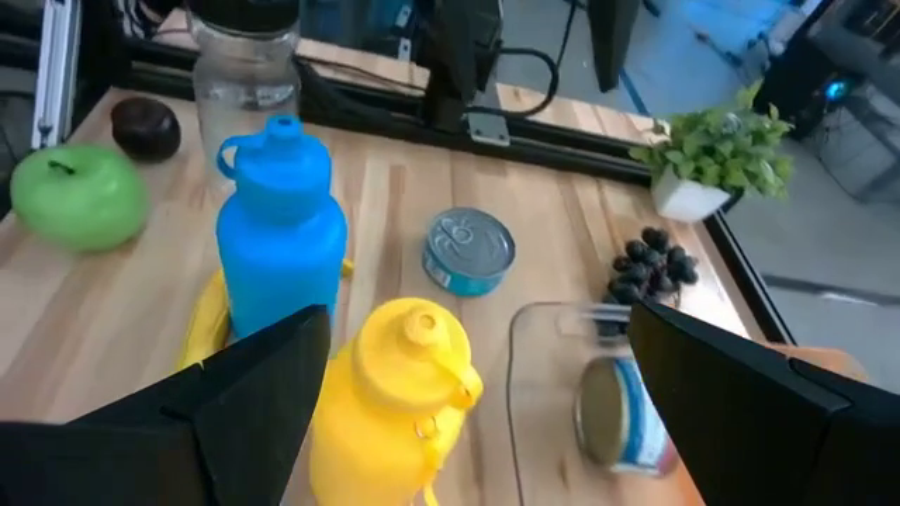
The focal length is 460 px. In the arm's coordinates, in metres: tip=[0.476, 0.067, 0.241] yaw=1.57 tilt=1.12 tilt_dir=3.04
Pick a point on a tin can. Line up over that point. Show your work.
Tin can: at (471, 252)
Spot straight below the gripper: (414, 481)
Error right in the picture ~ 0.055 m
Error up in the picture ~ 0.225 m
Picture right, in the arm's axes = (cos(yaw), sin(yaw)) = (cos(1.57), sin(1.57)) = (0.001, 1.000)
Picture up, in the arm's axes = (-sin(yaw), cos(yaw)) = (-1.000, 0.001)
Move = error right * picture right + error up * picture up = 0.055 * (0.001, 1.000) + 0.225 * (-1.000, 0.001) = (-0.225, 0.055) m
Target = tip + move = (0.476, 0.067) + (-0.225, 0.055) = (0.251, 0.122) m
Length of the move = sqrt((-0.225)**2 + 0.055**2) = 0.232 m
Lined up to begin with (within 0.02 m)? 0.232 >= 0.02, so no
